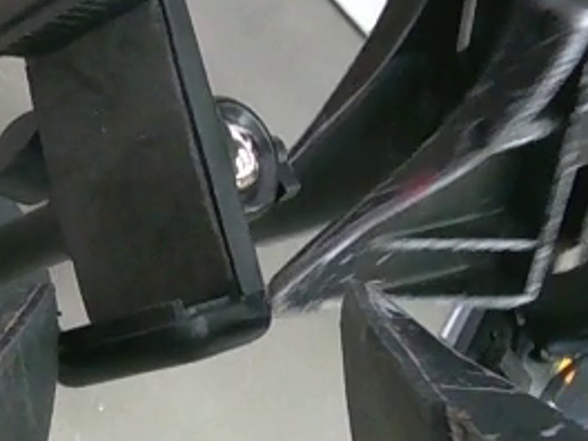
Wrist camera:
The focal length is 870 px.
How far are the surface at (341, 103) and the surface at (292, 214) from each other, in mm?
My estimate is 40 mm.

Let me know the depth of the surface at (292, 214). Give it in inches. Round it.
The depth is 11 in.

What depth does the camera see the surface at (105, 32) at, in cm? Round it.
The depth is 17 cm.

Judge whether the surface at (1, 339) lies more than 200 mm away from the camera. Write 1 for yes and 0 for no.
0

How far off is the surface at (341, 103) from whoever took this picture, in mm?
About 276 mm.

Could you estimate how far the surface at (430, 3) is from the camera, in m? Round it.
0.26 m.

